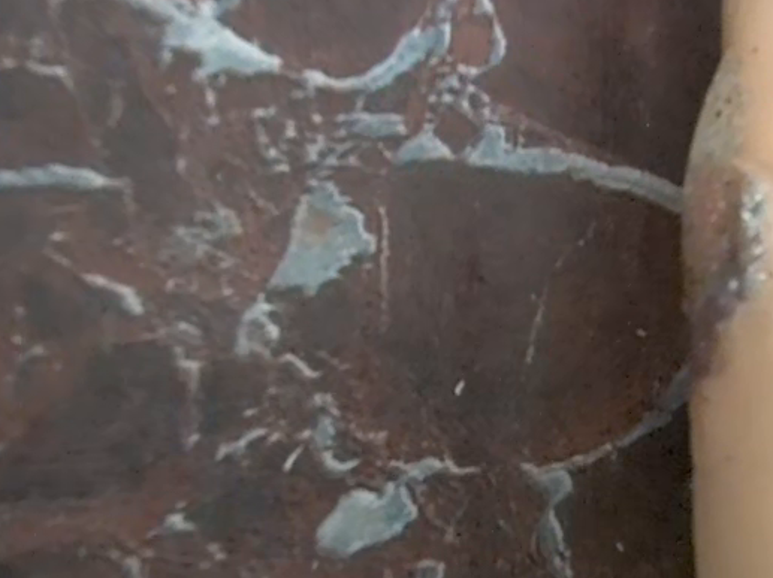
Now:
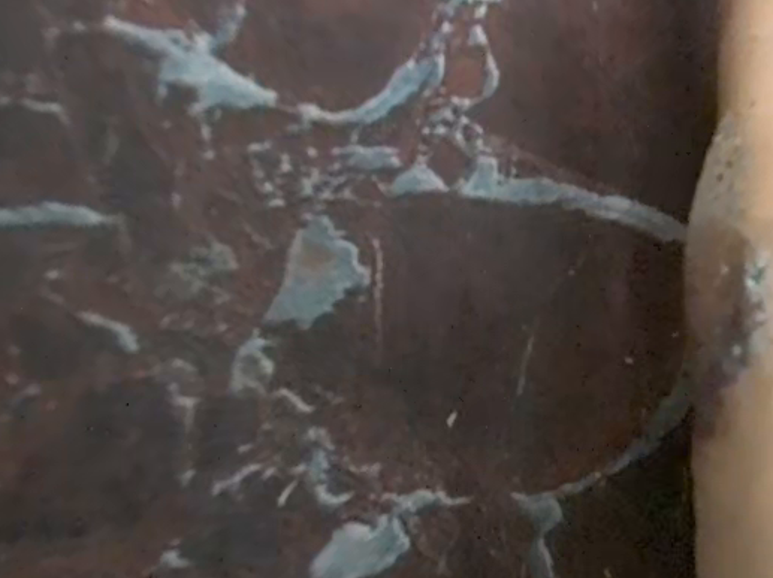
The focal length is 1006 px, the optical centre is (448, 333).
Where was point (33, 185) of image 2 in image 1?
[38, 148]
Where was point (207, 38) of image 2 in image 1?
[211, 4]
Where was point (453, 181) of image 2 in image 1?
[460, 149]
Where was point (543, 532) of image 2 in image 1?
[553, 503]
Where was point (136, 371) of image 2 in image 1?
[141, 333]
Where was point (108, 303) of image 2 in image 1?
[113, 266]
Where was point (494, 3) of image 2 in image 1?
out of view
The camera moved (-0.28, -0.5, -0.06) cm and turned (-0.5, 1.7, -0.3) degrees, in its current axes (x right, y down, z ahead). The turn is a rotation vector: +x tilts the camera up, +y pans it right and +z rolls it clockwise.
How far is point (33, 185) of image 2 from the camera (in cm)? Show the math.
Same point in image 1: (38, 148)
Lens distortion: small, but non-square pixels can throw off triangulation
Depth by eye ≈ 10.4 cm
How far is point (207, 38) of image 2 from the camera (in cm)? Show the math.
Same point in image 1: (211, 4)
Lens distortion: small, but non-square pixels can throw off triangulation
Depth by eye ≈ 11.4 cm
